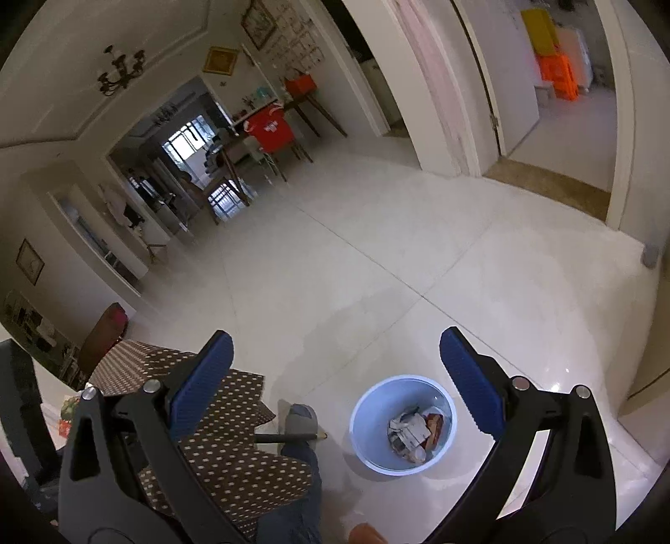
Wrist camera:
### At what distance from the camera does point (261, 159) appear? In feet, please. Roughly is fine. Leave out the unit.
14

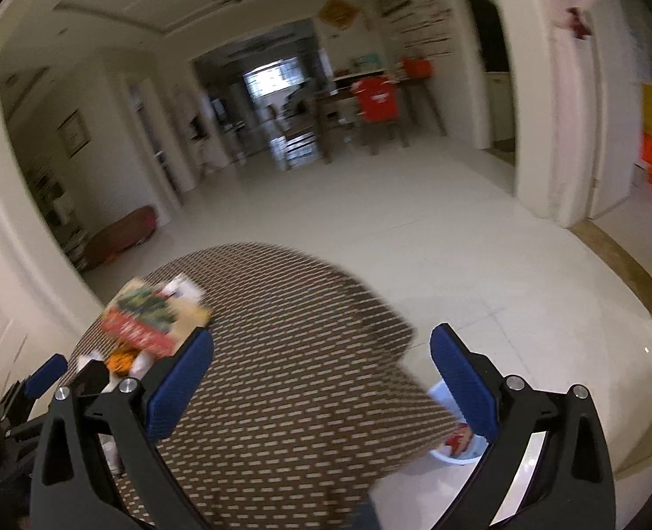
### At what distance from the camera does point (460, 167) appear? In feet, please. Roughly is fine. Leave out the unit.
7

